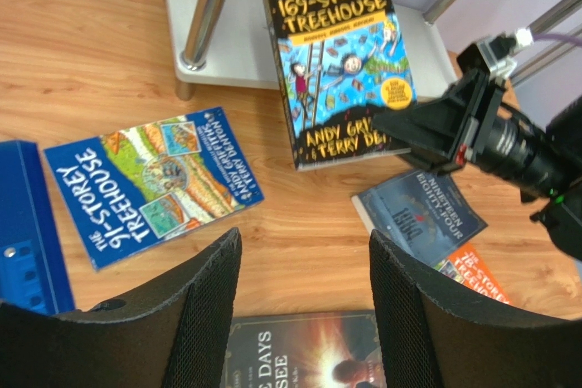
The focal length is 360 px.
> On a slide of this picture viewed from its reverse side, which way from the blue cartoon book at <154, 178> is the dark blue-grey book at <414, 207>, left or right?
Left
> If this picture were projected onto a screen, which side would the blue cartoon book at <154, 178> be on for the audience in front: right or left?
Left
